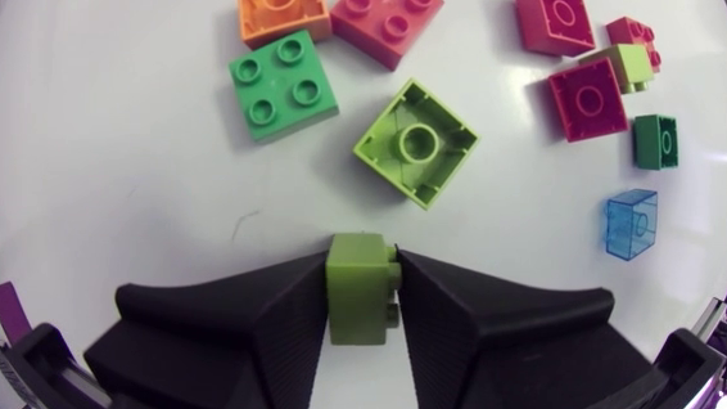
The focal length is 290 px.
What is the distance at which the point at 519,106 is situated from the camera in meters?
0.112

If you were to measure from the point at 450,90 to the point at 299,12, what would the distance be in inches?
2.66

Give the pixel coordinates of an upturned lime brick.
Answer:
[414,143]

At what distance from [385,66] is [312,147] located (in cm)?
4.4

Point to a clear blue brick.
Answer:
(631, 221)

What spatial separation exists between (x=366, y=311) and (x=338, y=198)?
0.047 m

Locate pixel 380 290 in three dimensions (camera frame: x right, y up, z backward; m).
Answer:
(0.005, -0.026, -0.086)

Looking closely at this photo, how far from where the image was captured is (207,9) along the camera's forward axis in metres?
0.099

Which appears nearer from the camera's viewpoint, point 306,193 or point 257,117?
point 257,117

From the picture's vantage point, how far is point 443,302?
61 mm

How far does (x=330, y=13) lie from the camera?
86 millimetres

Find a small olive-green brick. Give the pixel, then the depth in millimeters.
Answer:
(360, 306), 88 millimeters

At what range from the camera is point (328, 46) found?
105 mm

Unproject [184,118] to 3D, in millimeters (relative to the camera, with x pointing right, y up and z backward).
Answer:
(-80, 36, -108)

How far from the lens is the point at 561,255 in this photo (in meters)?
0.124

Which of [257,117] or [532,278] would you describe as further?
[532,278]

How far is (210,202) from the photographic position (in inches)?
4.48

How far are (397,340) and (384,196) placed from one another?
0.069 metres

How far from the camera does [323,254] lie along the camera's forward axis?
0.311 ft

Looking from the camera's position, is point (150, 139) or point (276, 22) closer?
point (276, 22)
